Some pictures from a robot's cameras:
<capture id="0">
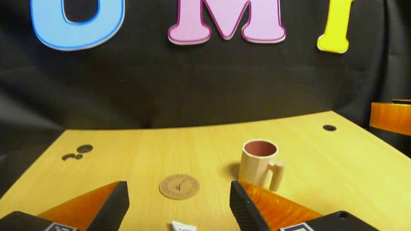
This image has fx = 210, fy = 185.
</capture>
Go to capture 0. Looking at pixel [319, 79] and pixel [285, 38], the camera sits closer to pixel [285, 38].
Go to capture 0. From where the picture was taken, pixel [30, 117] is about 20.4 inches away.
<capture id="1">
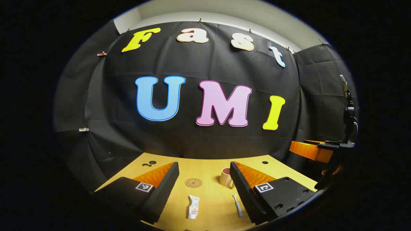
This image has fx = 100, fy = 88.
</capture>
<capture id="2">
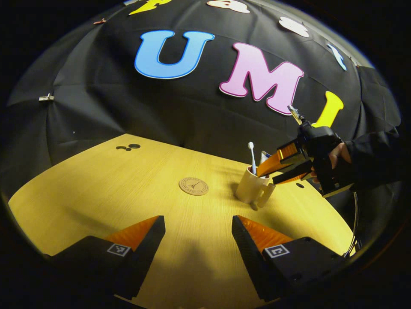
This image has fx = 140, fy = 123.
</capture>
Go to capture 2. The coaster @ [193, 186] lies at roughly 14.6 inches from the camera.
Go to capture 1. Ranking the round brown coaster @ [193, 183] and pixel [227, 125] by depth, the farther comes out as pixel [227, 125].
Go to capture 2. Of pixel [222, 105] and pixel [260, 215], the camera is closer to pixel [260, 215].
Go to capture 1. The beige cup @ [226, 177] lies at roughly 15.9 inches from the camera.
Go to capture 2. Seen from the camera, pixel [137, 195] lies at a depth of 10.8 inches.
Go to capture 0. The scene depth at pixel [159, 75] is 22.3 inches.
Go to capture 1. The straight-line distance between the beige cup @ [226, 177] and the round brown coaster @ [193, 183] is 6.9 inches.
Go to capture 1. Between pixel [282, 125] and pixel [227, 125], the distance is 20.2 inches.
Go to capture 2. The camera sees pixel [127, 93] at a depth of 19.4 inches.
